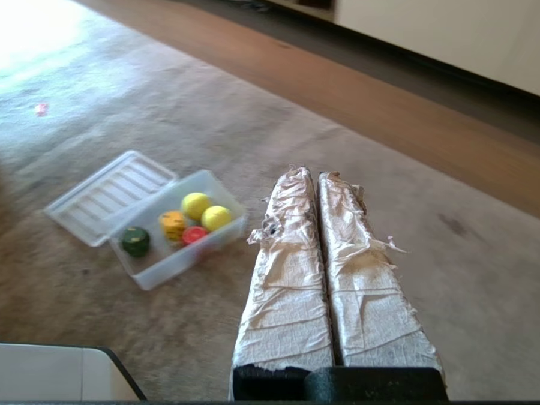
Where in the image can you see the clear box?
[158, 275]

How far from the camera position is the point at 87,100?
1.252 metres

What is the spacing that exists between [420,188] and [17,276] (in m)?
0.978

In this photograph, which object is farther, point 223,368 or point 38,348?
point 223,368

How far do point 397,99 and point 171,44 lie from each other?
88.3 centimetres

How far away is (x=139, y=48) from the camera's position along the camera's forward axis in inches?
58.46

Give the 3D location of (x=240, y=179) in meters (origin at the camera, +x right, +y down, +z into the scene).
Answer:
(-0.080, -0.061, 1.023)

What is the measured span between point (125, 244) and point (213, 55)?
90.5cm

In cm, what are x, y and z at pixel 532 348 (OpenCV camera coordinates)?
(52.0, 28.9, 73.7)

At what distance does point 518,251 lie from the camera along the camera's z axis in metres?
0.883

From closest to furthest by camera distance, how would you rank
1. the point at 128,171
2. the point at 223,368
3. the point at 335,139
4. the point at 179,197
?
the point at 223,368 → the point at 179,197 → the point at 128,171 → the point at 335,139

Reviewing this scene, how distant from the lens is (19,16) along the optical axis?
1.663 metres

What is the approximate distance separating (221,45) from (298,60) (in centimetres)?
31.1

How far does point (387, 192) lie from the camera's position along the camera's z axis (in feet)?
3.273

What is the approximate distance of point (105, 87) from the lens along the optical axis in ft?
4.284

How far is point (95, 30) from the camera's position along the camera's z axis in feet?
5.181

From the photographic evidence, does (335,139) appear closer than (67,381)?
No

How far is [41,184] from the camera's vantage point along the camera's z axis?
1005 millimetres
